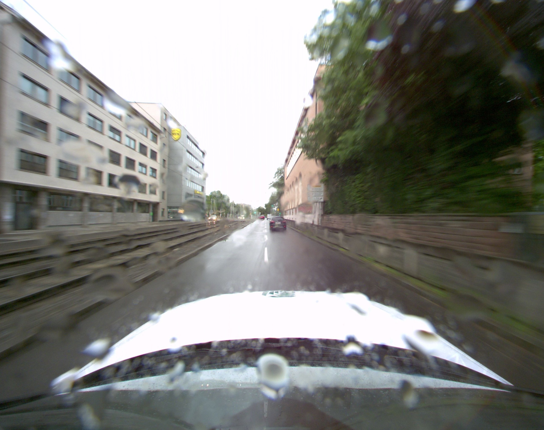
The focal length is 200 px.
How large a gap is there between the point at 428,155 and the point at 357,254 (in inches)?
172

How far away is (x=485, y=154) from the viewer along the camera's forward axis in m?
6.27

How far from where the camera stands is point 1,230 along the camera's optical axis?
49.7ft

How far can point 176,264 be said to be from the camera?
6.42 m

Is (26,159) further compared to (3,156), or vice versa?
(26,159)

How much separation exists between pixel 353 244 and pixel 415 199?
155 inches

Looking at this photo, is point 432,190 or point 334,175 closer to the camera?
point 432,190

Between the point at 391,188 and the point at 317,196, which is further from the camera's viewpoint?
the point at 317,196

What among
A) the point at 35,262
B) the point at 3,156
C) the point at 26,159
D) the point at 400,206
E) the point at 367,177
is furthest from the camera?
the point at 26,159

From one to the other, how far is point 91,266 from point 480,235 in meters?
10.5

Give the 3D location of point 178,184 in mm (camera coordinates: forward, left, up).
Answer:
(40674, 19458, 5887)

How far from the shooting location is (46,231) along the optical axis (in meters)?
17.7

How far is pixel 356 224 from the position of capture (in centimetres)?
1180

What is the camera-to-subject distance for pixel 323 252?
326 inches

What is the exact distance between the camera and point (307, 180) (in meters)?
25.9

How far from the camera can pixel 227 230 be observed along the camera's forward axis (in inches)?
824

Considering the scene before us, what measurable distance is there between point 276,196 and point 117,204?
4196 centimetres

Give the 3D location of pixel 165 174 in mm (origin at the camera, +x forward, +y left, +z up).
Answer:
(39775, 21561, 7550)

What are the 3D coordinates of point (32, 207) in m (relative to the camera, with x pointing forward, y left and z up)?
(17.58, 21.06, 0.51)

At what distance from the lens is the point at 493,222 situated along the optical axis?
15.4 feet

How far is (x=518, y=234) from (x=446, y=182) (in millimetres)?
2412

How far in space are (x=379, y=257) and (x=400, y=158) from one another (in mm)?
5166

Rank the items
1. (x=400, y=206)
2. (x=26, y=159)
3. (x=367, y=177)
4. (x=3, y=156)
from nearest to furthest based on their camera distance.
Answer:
1. (x=400, y=206)
2. (x=367, y=177)
3. (x=3, y=156)
4. (x=26, y=159)
